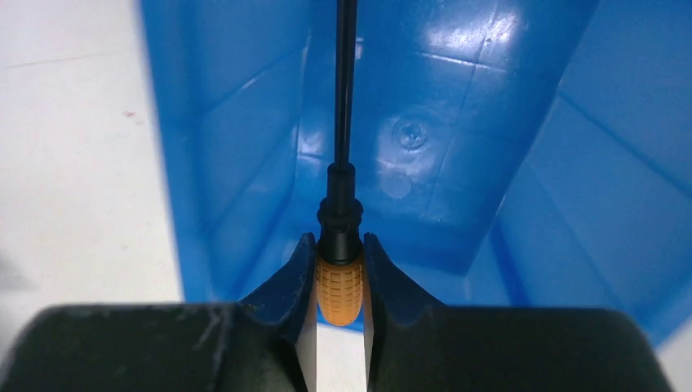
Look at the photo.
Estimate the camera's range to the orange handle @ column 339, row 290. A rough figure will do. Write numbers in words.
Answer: one hundred thirty-two millimetres
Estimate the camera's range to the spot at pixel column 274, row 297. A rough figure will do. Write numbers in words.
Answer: eighty-one millimetres
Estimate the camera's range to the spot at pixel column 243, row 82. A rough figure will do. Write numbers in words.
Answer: one hundred fifteen millimetres
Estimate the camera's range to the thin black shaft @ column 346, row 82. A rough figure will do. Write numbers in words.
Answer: ninety-six millimetres
